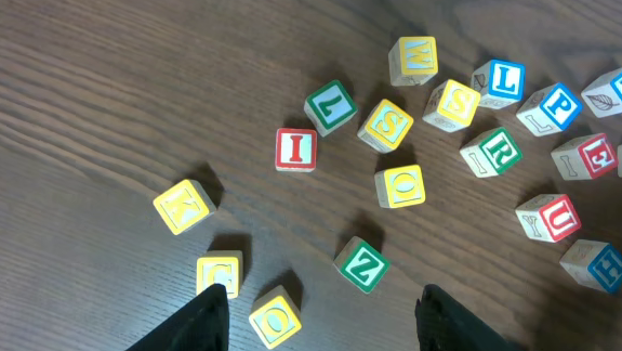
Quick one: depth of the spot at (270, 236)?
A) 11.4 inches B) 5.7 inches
A) 11.4 inches
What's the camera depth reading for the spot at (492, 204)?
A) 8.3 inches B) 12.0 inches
B) 12.0 inches
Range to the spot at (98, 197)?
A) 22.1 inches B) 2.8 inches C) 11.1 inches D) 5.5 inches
C) 11.1 inches
